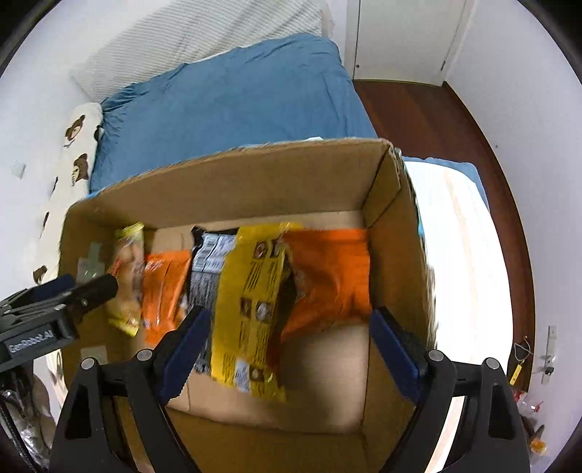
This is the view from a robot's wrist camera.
Could you estimate how far the orange bag @ (163, 287) is from the camera? A rough figure will do.
209 mm.
I need to know which is nearer the camera, the yellow egg-biscuit bag @ (127, 277) or the blue sheet @ (225, 95).
The yellow egg-biscuit bag.
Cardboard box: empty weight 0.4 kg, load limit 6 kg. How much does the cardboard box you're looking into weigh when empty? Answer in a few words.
0.4 kg when empty
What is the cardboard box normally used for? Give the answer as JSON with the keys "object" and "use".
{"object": "cardboard box", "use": "storing and carrying things"}
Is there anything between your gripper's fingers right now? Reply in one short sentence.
No, your gripper isn't holding anything.
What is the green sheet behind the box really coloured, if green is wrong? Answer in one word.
Blue
Pixel (236, 122) vs the black-and-yellow bag @ (251, 302): is the first one nearer the camera? True or false?
False.
